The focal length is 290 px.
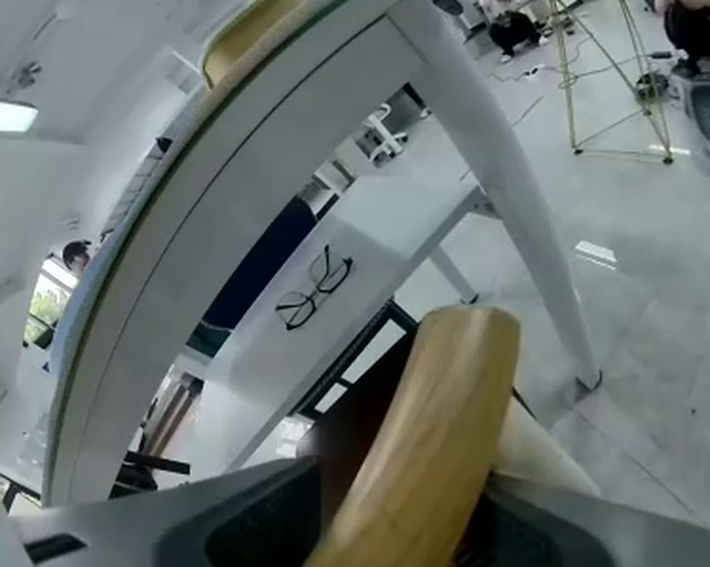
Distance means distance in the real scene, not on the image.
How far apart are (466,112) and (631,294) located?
70.3 centimetres

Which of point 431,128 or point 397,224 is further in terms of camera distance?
point 431,128

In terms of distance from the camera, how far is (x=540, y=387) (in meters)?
0.593

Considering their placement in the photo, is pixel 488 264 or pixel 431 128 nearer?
pixel 488 264

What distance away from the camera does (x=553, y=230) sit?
0.283 m

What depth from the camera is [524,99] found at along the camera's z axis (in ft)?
5.324

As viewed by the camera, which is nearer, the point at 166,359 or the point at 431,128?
the point at 166,359

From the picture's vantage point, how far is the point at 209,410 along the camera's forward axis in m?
0.527

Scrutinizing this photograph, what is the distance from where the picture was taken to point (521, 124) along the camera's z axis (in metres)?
1.456

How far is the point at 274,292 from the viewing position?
609mm

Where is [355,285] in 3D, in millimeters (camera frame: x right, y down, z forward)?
(1, 2, 364)

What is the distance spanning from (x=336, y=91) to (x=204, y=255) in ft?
0.468

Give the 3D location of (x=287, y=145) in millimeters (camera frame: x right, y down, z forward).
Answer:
(-46, -93, 187)

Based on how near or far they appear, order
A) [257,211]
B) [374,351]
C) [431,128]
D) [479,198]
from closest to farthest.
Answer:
[257,211], [479,198], [374,351], [431,128]

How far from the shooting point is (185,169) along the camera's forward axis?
16.1cm

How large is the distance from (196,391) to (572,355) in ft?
12.268

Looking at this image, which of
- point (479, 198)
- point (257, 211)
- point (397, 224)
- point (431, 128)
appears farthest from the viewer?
point (431, 128)

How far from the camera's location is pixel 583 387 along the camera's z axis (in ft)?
1.679

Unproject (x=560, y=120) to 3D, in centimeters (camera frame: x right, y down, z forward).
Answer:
(103.6, -90.1, 120.4)

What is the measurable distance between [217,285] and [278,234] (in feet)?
1.985

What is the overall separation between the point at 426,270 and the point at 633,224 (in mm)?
808

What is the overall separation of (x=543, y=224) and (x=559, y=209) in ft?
2.753

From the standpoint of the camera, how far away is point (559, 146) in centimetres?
109.7
